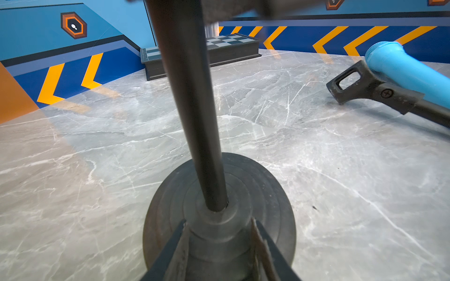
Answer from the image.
- Should a planner that only sees the right half of the picture be able to grasp the blue microphone?
- yes
- If a grayscale depth render shows close things white and distant things black, which would be blacker, the round black ribbed base disc or the blue microphone?
- the blue microphone
- In the camera's view, would moving the gripper a little to the right bring it sideways nearer to the blue microphone?
- yes
